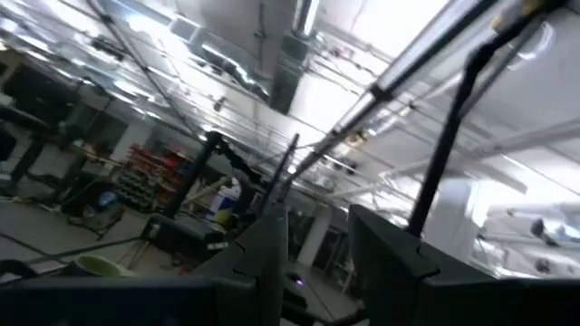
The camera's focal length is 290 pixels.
The surface at <73, 14> appears at a camera distance of 4.2 metres.
The straight-line distance between the surface at <346, 137> and the surface at <167, 215> is 3.3 metres.
The surface at <346, 137> is at a depth of 4.2 metres.
The surface at <392, 122> appears at a camera distance of 3.8 metres.
Going straight from the surface at <392, 122> to the surface at <365, 87> covers 0.7 metres.
